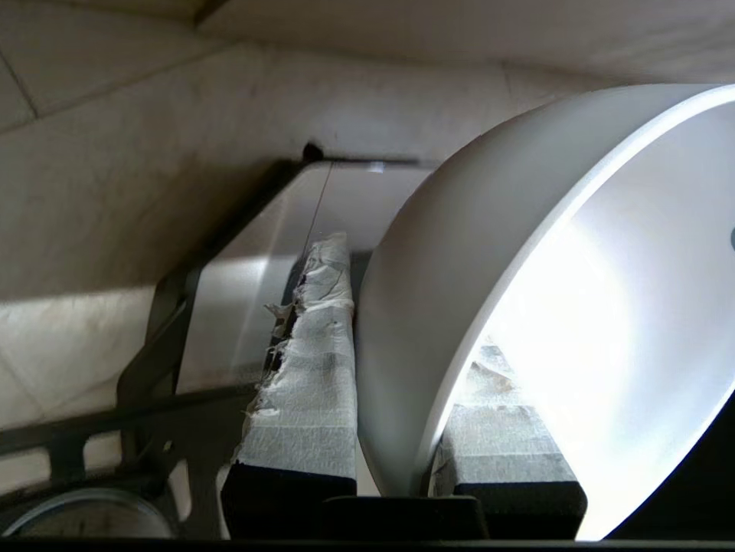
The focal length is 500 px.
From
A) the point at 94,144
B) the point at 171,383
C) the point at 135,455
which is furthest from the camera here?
the point at 94,144

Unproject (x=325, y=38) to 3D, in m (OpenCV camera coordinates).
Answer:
(-0.054, -0.299, 0.621)

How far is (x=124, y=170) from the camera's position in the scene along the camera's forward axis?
0.61 metres

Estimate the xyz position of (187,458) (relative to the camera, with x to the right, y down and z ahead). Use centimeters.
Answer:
(-10.0, 10.2, 26.6)

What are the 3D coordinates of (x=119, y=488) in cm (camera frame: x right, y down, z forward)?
(-12.5, 10.7, 23.7)

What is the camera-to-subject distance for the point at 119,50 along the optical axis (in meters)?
0.58

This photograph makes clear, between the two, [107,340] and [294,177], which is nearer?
[294,177]

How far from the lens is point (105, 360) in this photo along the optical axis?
642 mm

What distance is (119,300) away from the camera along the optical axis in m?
0.64

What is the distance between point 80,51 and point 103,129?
89mm

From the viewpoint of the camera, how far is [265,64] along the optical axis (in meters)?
0.68

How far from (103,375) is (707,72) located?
1038mm

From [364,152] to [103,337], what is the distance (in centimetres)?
46.9

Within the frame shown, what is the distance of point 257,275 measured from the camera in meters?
0.48

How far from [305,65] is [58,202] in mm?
380

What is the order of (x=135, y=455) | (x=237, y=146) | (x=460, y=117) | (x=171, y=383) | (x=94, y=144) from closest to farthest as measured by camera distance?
(x=135, y=455) → (x=171, y=383) → (x=94, y=144) → (x=237, y=146) → (x=460, y=117)

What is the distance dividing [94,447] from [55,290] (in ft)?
1.45

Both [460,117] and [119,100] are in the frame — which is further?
[460,117]

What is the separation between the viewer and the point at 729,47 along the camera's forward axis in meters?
0.67

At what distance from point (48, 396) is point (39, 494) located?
47.3 cm

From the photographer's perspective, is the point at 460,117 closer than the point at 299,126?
No

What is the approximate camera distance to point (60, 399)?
62.1cm

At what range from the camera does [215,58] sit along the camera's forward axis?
0.64 metres
